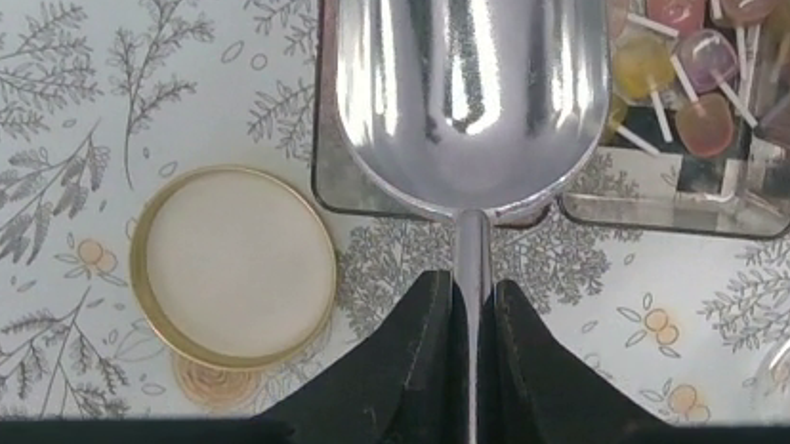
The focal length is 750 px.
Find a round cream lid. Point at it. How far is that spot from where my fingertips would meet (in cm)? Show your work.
Where the fingertips would meet: at (468, 290), depth ≈ 14.9 cm
Round cream lid: at (233, 267), depth ≈ 31.1 cm
Forward = object depth − fingertip depth = 31.1 − 14.9 = 16.2 cm
Right of the fingertips ≈ -9.9 cm
Down from the fingertips ≈ 1.0 cm
Total distance = √(forward² + right² + down²) = √(16.2² + (-9.9)² + 1.0²) = 19.0 cm
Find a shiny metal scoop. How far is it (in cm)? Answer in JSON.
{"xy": [472, 0], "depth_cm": 13.2}
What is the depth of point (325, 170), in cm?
30.4
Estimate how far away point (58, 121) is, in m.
0.305
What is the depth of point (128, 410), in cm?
32.5
